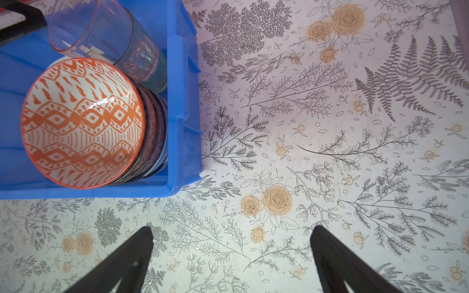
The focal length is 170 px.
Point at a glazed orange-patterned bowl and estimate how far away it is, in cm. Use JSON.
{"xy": [83, 113], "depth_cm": 19.5}
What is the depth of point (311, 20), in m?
0.25
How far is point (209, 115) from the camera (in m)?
0.27
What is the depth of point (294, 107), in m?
0.25
